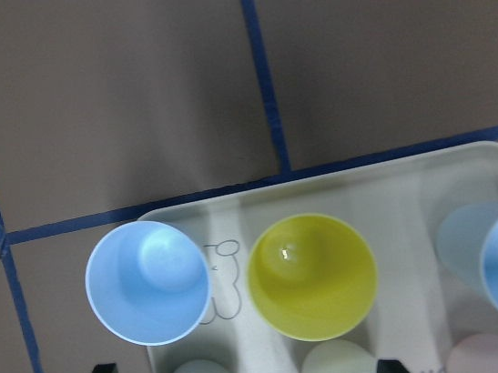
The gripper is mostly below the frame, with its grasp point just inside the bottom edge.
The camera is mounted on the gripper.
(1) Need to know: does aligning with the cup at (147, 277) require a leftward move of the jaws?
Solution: yes
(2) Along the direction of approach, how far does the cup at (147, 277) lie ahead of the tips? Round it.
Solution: 17 cm
